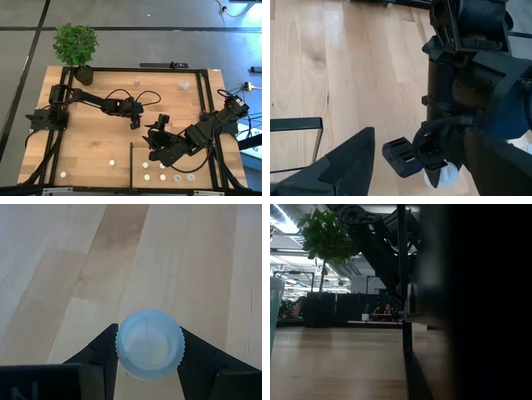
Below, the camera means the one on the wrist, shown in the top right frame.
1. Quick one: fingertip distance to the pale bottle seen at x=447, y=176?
approximately 263 millimetres
